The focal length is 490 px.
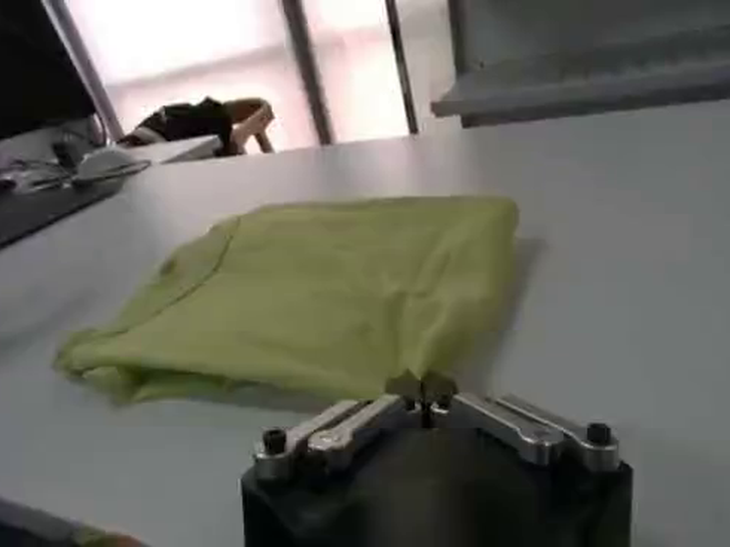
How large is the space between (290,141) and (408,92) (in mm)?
1185

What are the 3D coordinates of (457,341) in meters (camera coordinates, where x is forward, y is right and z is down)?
(0.239, 0.046, 0.033)

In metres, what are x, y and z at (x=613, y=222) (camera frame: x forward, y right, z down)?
(0.332, 0.175, -0.036)

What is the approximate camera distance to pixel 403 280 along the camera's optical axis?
0.278 meters

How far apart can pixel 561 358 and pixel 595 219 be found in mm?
158

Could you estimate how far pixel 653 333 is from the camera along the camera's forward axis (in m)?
0.224

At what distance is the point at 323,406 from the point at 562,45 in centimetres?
143.4

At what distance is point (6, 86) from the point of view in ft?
3.649

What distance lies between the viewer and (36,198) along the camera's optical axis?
0.864 metres

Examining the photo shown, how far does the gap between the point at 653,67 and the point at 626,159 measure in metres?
0.792

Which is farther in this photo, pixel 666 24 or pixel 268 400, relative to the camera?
pixel 666 24

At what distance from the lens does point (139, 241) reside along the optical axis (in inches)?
21.98

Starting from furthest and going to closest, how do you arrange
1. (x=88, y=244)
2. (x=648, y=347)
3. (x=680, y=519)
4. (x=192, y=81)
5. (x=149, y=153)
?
(x=192, y=81) → (x=149, y=153) → (x=88, y=244) → (x=648, y=347) → (x=680, y=519)

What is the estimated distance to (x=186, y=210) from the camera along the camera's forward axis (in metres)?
0.627

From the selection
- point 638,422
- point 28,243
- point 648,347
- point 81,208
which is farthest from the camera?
point 81,208

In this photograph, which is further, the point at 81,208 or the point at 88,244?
the point at 81,208

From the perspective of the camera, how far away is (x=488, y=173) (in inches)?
19.07

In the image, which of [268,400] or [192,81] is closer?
[268,400]

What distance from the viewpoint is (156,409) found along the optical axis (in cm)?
27.4

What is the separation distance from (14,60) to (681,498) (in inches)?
54.78

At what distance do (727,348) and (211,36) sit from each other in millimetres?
2307

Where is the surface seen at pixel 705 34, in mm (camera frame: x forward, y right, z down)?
(1140, 837, -587)

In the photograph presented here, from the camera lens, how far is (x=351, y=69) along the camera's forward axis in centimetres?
190.0
